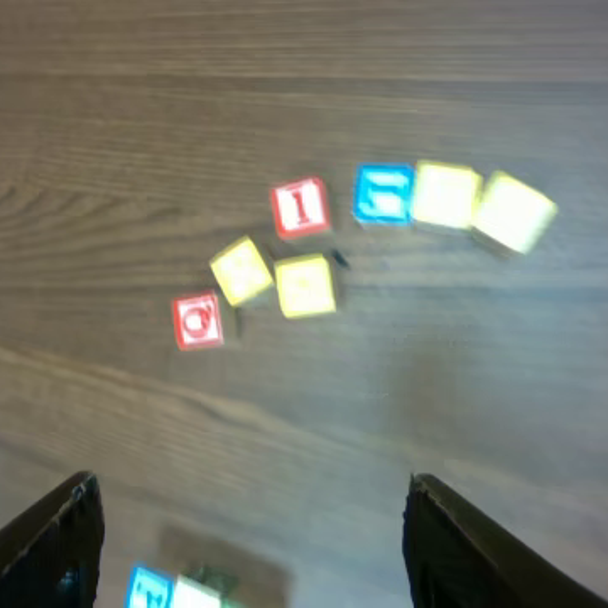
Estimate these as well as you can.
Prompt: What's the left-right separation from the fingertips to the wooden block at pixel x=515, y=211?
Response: right by 5.1 inches

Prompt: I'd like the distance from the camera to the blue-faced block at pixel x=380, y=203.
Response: 11.5 inches

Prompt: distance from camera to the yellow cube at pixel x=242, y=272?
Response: 12.4 inches

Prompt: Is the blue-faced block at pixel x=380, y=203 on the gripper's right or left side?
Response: right

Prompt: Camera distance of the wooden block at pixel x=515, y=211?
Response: 10.6 inches

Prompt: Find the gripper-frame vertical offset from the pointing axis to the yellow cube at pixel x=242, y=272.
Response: down by 1.8 inches

